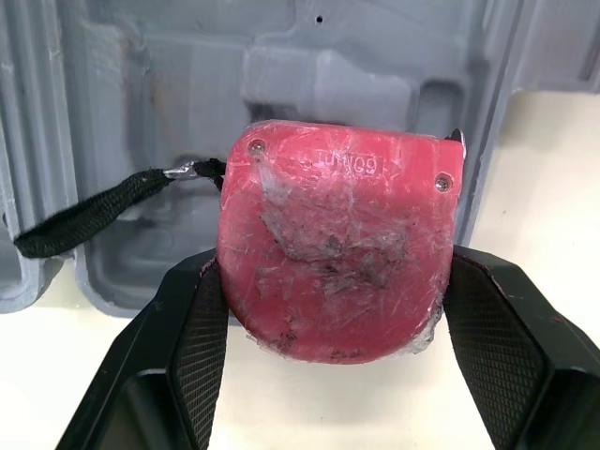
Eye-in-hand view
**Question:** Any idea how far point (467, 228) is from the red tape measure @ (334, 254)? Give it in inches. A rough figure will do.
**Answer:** 2 inches

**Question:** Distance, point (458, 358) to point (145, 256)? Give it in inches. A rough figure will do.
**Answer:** 4 inches

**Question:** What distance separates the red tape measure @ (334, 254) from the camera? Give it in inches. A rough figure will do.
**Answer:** 3 inches

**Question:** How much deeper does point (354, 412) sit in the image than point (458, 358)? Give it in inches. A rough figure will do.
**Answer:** 2 inches

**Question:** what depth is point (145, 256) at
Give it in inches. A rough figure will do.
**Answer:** 5 inches

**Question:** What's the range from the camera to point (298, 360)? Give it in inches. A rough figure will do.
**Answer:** 3 inches

